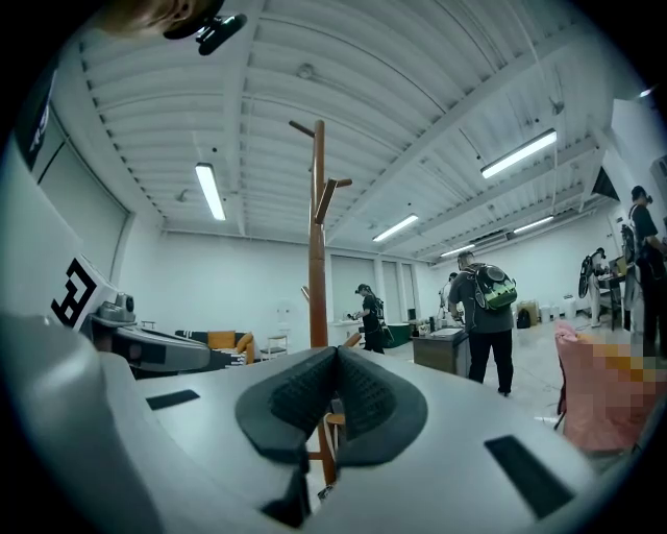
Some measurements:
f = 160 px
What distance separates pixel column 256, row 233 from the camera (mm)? 4140 millimetres
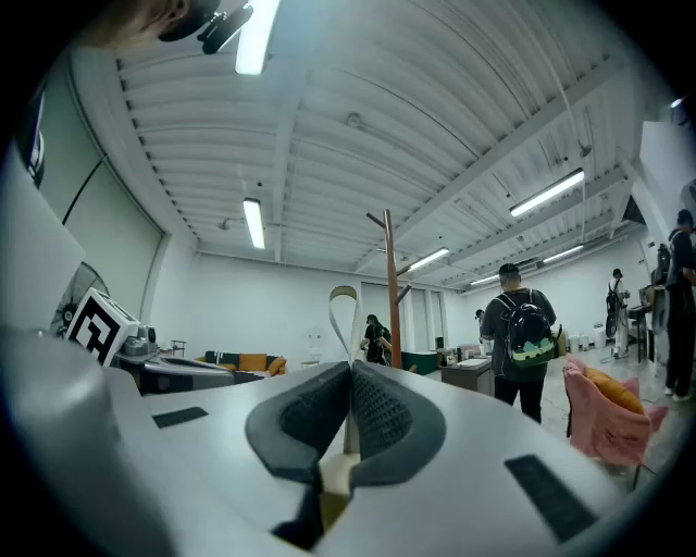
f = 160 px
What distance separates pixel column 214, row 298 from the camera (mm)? 3699 millimetres
